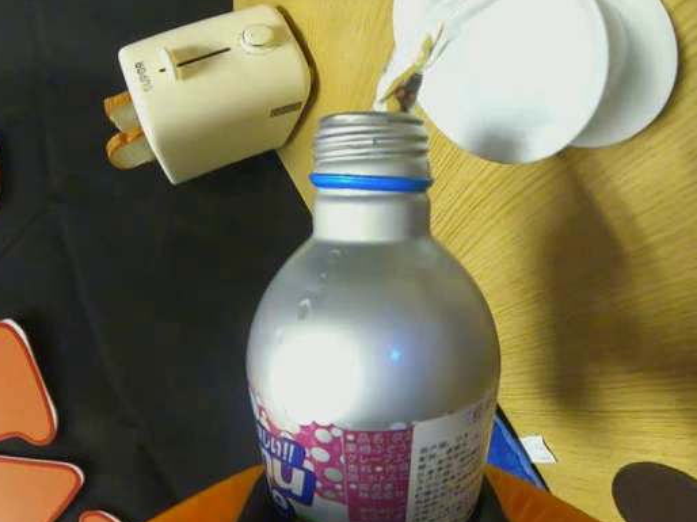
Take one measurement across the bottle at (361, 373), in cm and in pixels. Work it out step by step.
Real size ≈ 5.5 cm
Edges: (251, 392), (497, 351)
Size in the image = √((497 - 251)² + (392 - 351)²) = 249 px
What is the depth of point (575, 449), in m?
0.233
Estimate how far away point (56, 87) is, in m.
0.318
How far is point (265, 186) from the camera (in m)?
0.469
